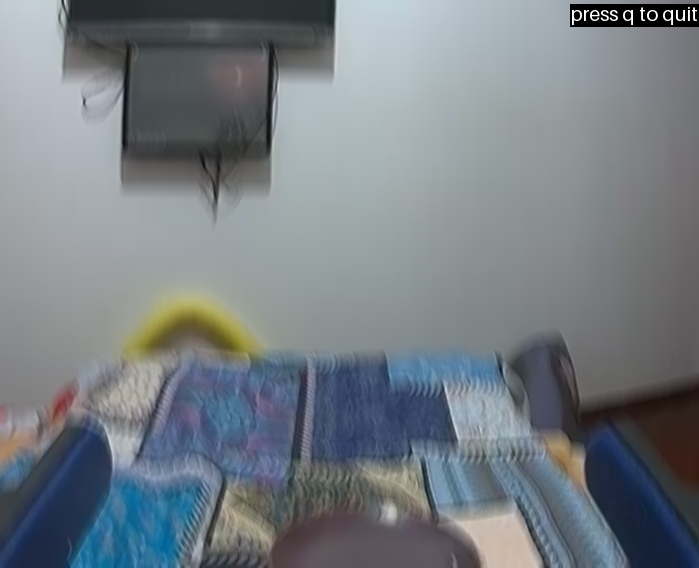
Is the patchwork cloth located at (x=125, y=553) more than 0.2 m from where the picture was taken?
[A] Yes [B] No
[A] Yes
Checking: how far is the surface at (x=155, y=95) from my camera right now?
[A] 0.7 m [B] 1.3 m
[B] 1.3 m
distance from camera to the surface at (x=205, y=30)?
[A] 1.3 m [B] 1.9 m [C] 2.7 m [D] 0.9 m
[A] 1.3 m
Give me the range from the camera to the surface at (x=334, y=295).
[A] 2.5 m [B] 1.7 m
[B] 1.7 m
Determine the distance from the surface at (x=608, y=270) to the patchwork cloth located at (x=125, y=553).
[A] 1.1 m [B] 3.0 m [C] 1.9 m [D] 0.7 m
[C] 1.9 m
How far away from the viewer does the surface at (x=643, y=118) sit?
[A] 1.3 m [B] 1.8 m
[B] 1.8 m
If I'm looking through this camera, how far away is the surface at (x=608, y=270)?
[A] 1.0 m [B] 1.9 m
[B] 1.9 m
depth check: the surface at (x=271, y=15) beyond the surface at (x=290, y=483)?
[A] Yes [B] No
[A] Yes
